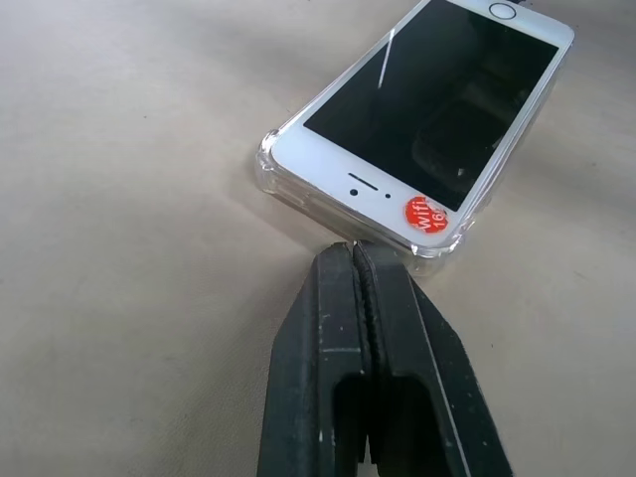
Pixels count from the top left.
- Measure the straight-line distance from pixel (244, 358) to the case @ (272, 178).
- 4.9 cm.
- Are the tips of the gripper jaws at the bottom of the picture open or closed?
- The tips of the gripper jaws are closed together.
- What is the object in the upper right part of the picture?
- A white smartphone
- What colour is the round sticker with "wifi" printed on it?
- The round sticker is orange-red with white lettering.
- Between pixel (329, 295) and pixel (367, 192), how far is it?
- 4.6 cm.
